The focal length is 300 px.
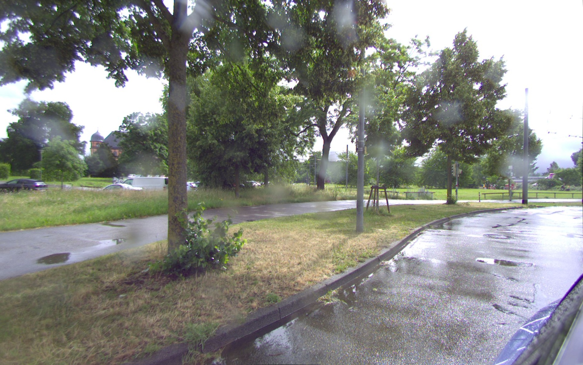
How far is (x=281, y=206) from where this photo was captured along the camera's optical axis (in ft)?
53.1

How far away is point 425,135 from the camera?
1867 centimetres

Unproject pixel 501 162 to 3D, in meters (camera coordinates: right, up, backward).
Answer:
(26.37, 1.97, -37.20)

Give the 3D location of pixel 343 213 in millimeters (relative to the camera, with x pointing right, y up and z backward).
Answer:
(2443, -1431, -13123)

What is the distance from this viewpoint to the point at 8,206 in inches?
391

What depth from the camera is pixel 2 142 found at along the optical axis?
2283 inches

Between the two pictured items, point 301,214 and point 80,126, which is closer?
point 301,214

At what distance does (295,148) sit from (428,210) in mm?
18073

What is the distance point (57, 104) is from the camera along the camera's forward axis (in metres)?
63.6

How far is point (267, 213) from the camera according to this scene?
43.0ft

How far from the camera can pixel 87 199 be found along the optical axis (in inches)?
498

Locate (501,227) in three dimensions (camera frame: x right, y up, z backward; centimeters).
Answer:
(728, -158, -1028)

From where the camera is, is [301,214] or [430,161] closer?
[301,214]

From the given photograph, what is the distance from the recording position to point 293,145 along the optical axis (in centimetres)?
3193

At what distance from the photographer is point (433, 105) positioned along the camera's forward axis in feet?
64.4

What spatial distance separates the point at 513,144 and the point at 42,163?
5260 centimetres

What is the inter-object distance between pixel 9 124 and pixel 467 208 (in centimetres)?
7751

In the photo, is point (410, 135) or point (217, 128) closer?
point (217, 128)

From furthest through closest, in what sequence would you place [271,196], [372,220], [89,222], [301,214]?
1. [271,196]
2. [301,214]
3. [372,220]
4. [89,222]

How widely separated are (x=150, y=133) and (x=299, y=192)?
49.5 m

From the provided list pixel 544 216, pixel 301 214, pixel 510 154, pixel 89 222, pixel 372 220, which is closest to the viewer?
pixel 89 222

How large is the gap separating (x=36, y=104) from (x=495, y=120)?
257ft

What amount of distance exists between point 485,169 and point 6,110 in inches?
3353
